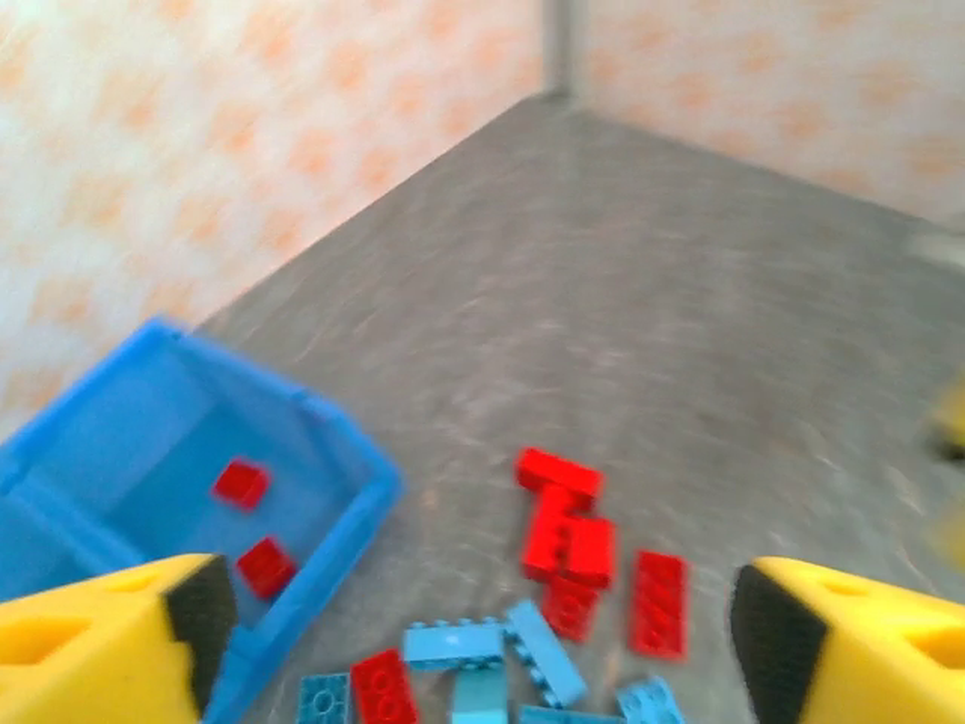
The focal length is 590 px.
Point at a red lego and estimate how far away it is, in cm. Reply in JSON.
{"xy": [380, 682], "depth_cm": 37.6}
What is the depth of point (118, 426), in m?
0.472
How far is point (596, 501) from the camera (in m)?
0.458
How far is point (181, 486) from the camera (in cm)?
50.1
